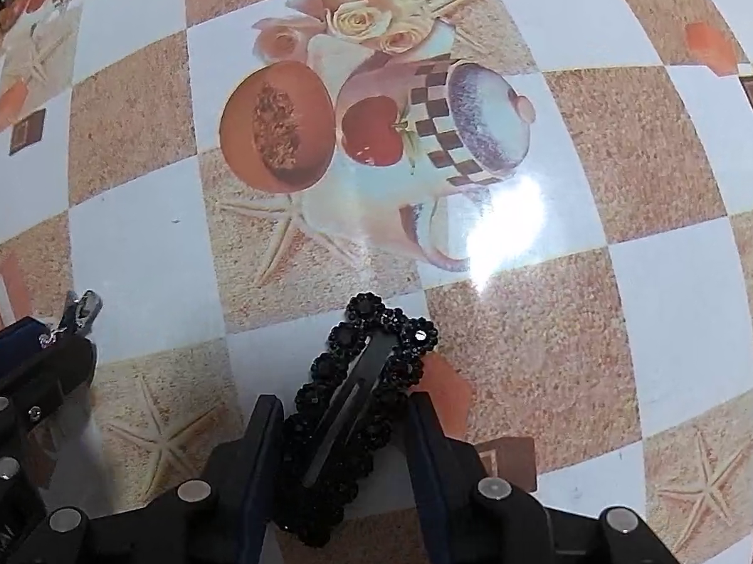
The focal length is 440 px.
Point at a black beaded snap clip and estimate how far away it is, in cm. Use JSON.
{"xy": [350, 402], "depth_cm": 11.7}
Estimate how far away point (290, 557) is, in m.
0.130
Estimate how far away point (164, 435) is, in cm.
14.0
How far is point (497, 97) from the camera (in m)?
0.133
